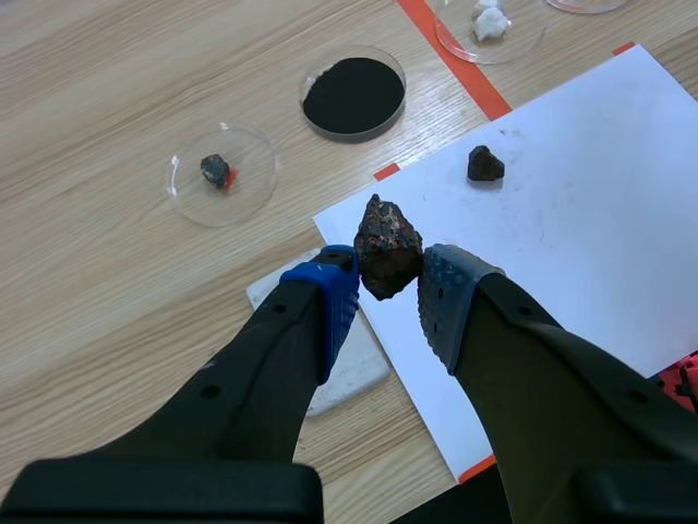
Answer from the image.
Input: If arms enter from the left and right edges of the photo and the nearer arm always does the grasp, should the right arm take the paper seen at (x=590, y=221)?
Output: Yes.
Input: If a marble started at the darker stone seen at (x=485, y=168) and rolled straight toward the right edge of the photo, would it cross the photo's centre line?
Output: No.
